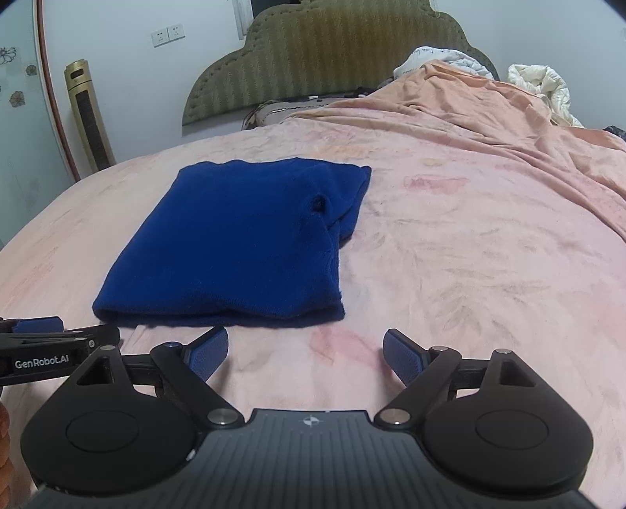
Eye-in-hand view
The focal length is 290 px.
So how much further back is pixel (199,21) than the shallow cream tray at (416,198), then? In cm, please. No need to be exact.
no shallow cream tray visible

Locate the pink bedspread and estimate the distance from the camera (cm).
(451,255), 22 cm

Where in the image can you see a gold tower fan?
(87,113)

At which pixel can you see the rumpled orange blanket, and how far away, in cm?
(490,117), 51 cm

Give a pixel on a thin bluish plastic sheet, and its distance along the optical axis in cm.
not in the image

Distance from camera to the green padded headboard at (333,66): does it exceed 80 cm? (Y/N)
Y

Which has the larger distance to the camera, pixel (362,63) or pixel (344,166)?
pixel (362,63)

